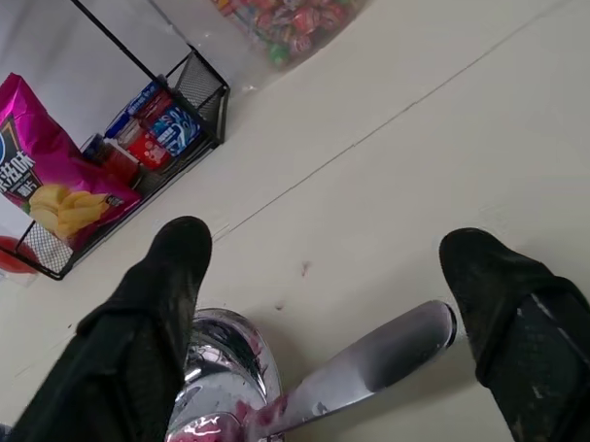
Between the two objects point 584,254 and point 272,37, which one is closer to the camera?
point 584,254

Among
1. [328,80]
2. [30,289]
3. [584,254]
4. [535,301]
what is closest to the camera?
[535,301]

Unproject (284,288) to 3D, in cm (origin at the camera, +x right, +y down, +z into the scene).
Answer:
(-0.5, 3.3, 18.9)

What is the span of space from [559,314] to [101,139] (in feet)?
1.793

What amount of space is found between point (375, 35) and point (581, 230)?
25.5 cm

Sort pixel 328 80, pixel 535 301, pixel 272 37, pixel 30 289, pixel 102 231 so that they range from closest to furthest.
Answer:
pixel 535 301, pixel 328 80, pixel 272 37, pixel 102 231, pixel 30 289

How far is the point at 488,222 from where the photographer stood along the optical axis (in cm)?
13.8

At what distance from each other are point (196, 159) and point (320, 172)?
8.70 inches

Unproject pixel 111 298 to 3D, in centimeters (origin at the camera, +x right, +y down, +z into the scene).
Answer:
(-3.4, 1.5, 7.1)

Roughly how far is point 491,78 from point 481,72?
0.035 ft

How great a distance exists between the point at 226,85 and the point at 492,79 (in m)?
0.385

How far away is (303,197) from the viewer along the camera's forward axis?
9.19 inches

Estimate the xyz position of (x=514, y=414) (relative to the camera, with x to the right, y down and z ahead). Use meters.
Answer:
(0.041, 0.037, 0.073)

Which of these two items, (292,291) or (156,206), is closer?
(292,291)

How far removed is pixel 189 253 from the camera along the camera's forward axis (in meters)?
0.089

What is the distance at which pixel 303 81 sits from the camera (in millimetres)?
360

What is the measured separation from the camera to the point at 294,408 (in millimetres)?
113

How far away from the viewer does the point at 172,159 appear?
1.519ft

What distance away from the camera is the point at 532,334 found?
0.217ft

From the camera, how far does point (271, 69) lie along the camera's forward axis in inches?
16.22

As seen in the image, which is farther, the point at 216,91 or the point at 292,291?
the point at 216,91

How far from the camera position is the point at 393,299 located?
0.468ft

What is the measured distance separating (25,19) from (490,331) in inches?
25.41
